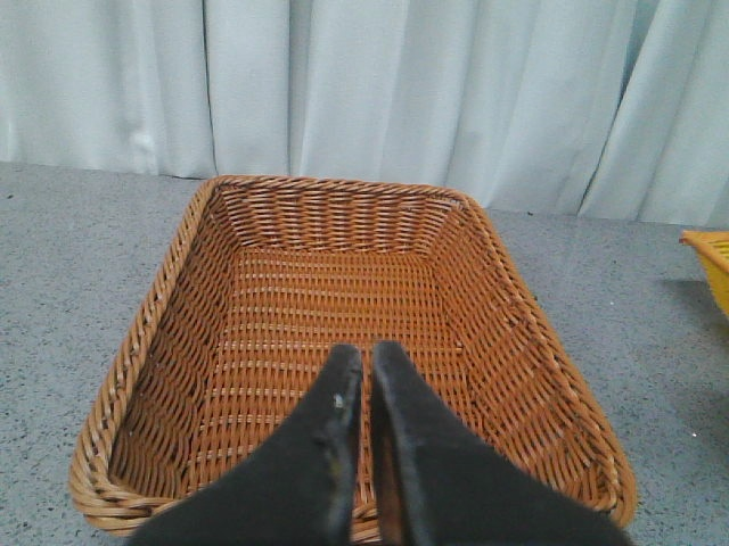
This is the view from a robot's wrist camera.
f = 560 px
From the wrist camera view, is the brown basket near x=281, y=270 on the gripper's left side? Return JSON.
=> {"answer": true}
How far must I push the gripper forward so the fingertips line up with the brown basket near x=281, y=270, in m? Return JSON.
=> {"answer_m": 0.335}
